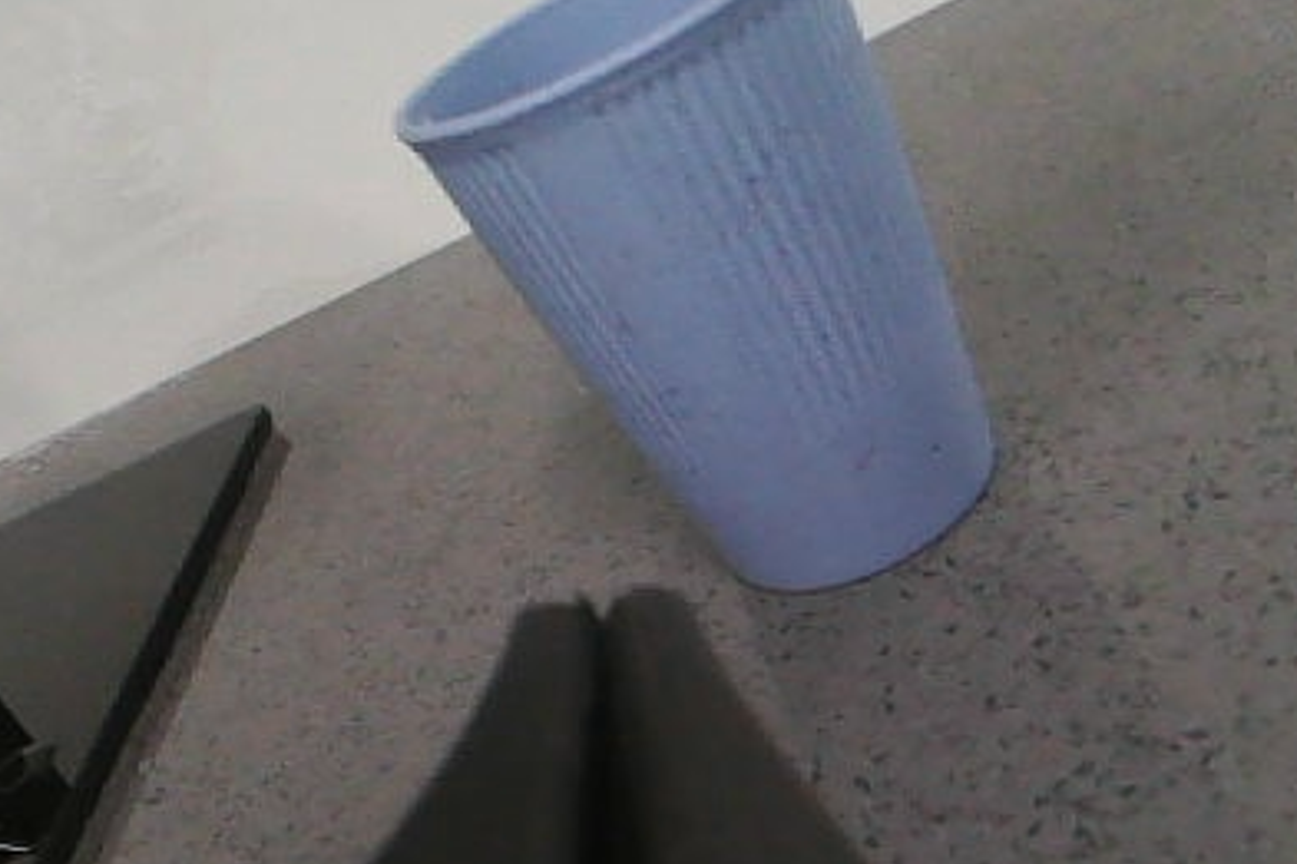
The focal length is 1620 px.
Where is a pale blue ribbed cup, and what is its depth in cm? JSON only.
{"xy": [666, 147], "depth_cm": 24.3}
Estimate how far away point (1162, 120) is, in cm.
39.4
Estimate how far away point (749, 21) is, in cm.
24.2
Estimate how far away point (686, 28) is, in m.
0.24
